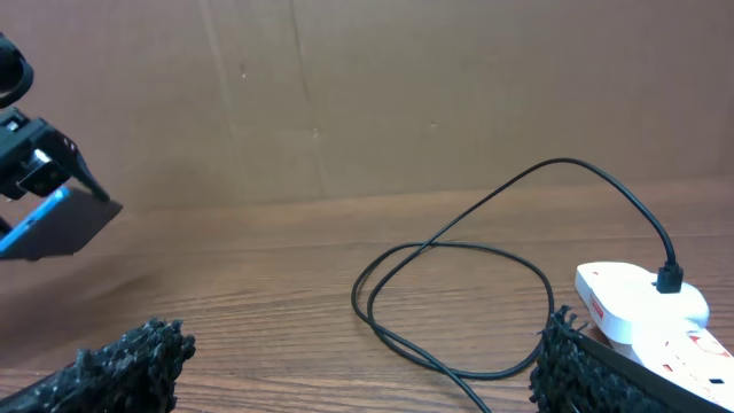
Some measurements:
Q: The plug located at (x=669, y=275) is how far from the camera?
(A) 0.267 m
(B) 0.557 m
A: (A) 0.267 m
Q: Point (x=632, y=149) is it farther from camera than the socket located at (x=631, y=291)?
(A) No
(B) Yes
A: (B) Yes
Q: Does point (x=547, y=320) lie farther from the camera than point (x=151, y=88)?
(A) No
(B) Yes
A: (A) No
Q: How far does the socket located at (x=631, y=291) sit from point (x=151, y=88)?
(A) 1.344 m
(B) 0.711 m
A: (B) 0.711 m
